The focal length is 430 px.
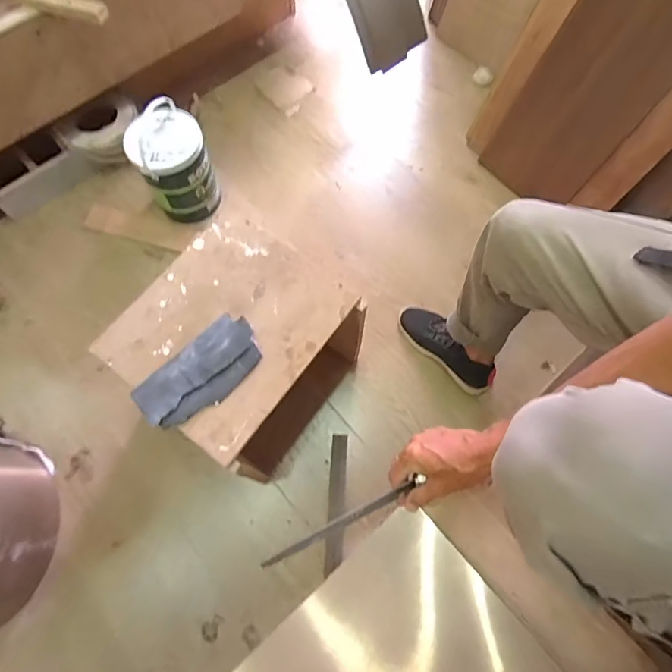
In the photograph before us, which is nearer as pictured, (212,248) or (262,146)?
(212,248)

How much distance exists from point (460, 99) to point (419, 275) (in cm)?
64.3

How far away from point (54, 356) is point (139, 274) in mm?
309

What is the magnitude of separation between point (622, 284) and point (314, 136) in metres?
1.07

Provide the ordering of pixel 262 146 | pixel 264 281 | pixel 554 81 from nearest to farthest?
pixel 264 281
pixel 554 81
pixel 262 146

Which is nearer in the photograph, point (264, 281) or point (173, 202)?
point (264, 281)

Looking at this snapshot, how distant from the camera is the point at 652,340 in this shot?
0.38 metres

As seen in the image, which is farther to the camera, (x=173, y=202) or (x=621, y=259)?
(x=173, y=202)

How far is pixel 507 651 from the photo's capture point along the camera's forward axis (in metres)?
0.39

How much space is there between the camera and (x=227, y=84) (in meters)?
1.36

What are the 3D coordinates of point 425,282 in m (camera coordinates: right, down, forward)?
(0.251, -0.150, 1.215)

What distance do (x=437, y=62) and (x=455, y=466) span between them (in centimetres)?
143.7

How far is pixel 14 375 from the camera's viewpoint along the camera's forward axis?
104.2 centimetres

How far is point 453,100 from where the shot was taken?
4.582ft

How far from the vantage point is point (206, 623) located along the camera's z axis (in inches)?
35.35

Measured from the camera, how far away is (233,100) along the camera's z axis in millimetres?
1348

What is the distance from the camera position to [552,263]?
539 millimetres

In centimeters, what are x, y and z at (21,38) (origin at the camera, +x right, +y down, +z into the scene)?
(-66.7, -63.2, 91.7)

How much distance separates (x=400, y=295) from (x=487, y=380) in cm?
31.3

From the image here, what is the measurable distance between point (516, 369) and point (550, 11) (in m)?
0.85

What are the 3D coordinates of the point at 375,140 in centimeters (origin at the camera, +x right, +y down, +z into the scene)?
(12.3, -60.3, 133.5)

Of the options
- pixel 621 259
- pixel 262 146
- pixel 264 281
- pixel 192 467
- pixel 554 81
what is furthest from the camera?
pixel 262 146

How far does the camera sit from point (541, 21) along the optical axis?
1041 millimetres
